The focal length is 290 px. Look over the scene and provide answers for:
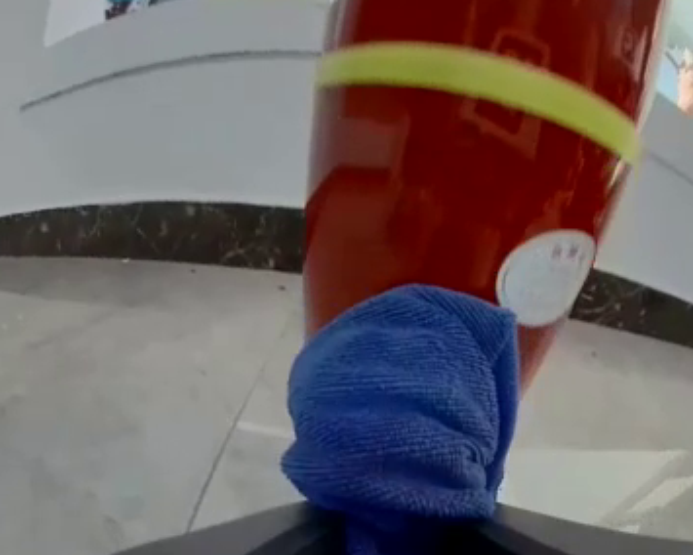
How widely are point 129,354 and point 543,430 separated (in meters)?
0.403

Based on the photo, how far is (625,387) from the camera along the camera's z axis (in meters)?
0.249

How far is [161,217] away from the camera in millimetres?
438

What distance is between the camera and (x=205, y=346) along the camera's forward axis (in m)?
0.283

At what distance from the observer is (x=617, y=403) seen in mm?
224

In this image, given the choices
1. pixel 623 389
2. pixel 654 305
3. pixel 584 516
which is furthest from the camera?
pixel 654 305

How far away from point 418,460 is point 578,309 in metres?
0.486

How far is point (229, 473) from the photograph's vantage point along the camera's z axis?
163mm

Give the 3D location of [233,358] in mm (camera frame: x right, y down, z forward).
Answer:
(-110, 73, 270)

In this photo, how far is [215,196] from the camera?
0.416m

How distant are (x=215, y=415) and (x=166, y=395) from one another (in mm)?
52

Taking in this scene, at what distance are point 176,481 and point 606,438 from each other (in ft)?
1.188

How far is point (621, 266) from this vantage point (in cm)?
35.4

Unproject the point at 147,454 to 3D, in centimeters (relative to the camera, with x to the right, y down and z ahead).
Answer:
(-14.8, 11.6, 17.0)

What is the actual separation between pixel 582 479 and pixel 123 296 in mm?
553

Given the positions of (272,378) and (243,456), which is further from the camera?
(272,378)

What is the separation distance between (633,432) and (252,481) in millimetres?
358

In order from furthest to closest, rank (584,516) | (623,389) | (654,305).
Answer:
(654,305)
(623,389)
(584,516)

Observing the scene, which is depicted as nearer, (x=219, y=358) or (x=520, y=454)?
(x=520, y=454)

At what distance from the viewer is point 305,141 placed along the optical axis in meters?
0.376

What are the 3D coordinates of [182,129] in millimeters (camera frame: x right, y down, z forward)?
(-225, -208, 386)

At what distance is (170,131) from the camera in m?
0.388
